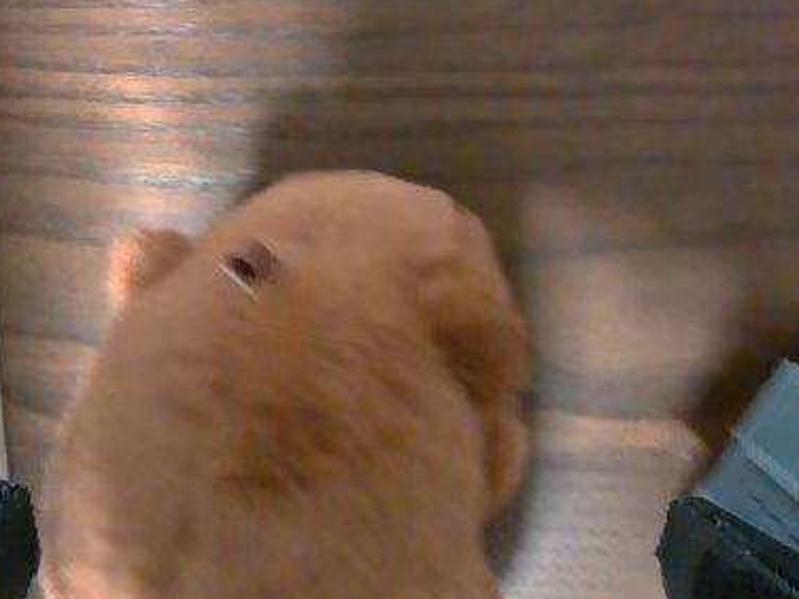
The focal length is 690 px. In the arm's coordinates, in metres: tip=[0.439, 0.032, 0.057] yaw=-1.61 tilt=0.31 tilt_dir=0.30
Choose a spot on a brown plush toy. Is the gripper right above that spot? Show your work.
Brown plush toy: at (285, 468)
Where the gripper would land: (340, 545)
Error right in the image ≈ -0.006 m
Error up in the image ≈ 0.012 m
Image right, in the arm's axes = (cos(yaw), sin(yaw)) = (cos(-1.61), sin(-1.61)) = (-0.039, -0.999)
Image up, in the arm's axes = (-sin(yaw), cos(yaw)) = (0.999, -0.039)
Move = error right · image right + error up · image up = -0.006 · (-0.039, -0.999) + 0.012 · (0.999, -0.039) = (0.012, 0.006) m
Target = tip + move = (0.439, 0.032) + (0.012, 0.006) = (0.451, 0.038) m
Length of the move = √(0.012² + 0.006²) = 0.013 m
Lined up (within 0.02 m)? 0.013 < 0.02, so yes
